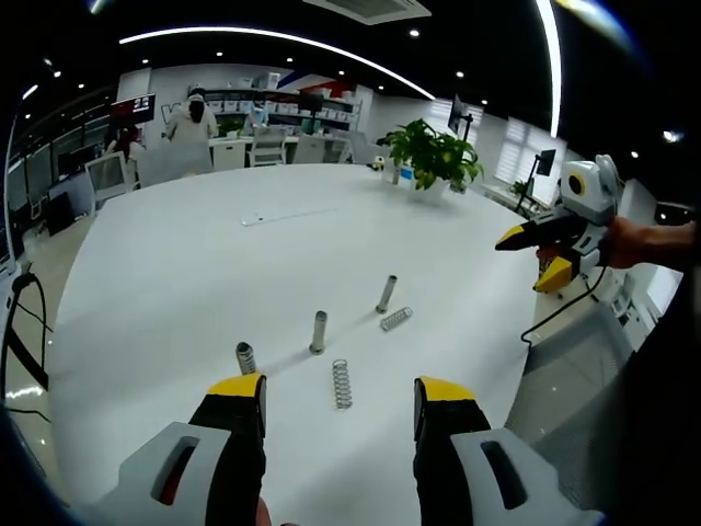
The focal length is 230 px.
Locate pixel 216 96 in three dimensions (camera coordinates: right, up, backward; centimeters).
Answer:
(-287.4, 393.6, -342.4)

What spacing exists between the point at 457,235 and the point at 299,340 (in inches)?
23.32

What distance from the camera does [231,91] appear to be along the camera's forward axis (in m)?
3.551

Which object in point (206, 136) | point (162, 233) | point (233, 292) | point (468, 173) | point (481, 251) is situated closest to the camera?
point (233, 292)

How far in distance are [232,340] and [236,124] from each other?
370.3 centimetres

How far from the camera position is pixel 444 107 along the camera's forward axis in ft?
15.092

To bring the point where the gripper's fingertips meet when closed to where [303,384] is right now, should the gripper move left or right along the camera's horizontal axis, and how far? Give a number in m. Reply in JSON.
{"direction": "left", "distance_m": 0.046}

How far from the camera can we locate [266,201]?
0.604 metres

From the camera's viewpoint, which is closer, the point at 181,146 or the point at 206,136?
the point at 181,146

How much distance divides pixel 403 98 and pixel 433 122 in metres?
1.366

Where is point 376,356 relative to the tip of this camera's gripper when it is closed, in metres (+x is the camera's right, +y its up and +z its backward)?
(0.033, -0.039, -0.142)

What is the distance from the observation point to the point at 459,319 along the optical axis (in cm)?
33.4

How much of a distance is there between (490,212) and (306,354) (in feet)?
4.330

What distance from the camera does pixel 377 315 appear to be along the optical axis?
31.6 cm

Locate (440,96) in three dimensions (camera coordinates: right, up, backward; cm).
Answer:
(259.1, 479.4, -453.4)

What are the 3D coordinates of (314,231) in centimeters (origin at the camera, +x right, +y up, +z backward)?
(-6.6, 9.0, -49.1)

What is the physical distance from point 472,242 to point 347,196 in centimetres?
43.1

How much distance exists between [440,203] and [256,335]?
0.963 m

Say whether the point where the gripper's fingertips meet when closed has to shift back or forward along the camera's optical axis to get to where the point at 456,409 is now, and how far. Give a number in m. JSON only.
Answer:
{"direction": "back", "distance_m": 0.044}

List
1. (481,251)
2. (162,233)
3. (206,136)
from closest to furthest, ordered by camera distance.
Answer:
1. (162,233)
2. (481,251)
3. (206,136)

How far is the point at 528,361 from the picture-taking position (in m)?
0.281

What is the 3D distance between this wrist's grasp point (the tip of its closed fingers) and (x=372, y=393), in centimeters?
12.3

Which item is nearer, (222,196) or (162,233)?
(162,233)

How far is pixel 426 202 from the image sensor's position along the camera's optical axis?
86.7 cm

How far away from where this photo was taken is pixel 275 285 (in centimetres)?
32.9

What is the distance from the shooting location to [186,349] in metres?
0.210
